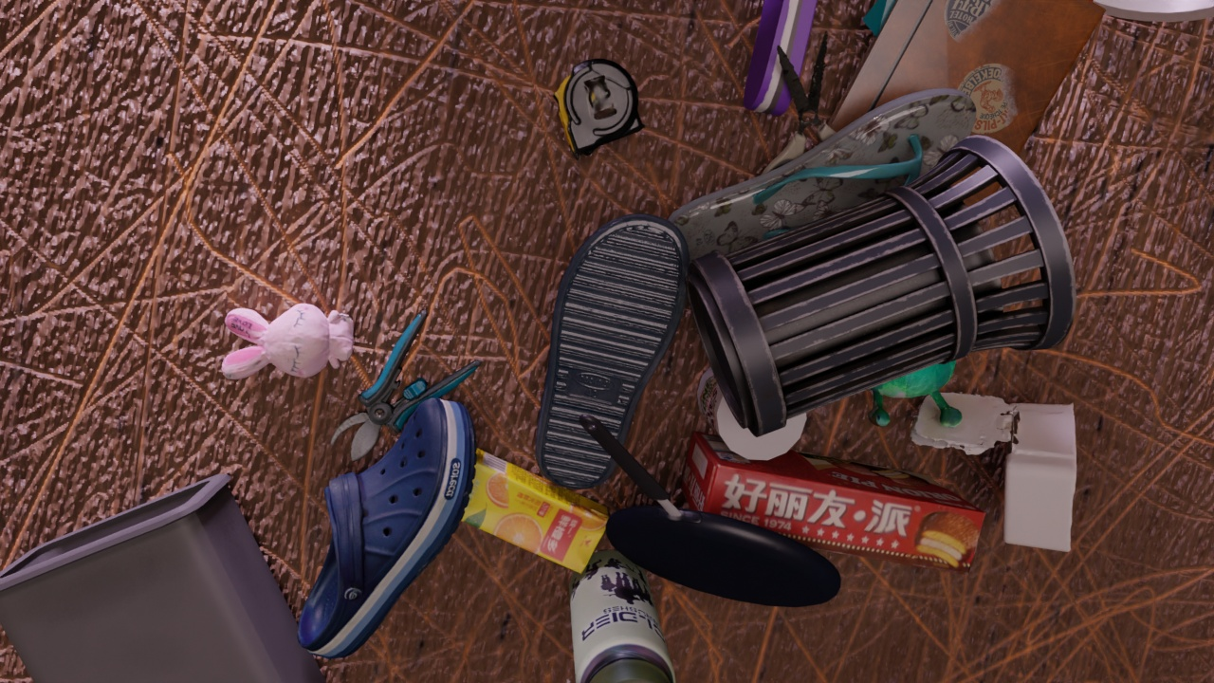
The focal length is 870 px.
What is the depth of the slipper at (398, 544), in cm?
73.5
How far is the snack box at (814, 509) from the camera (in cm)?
76.3
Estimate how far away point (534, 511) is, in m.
0.76
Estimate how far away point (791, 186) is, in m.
0.70
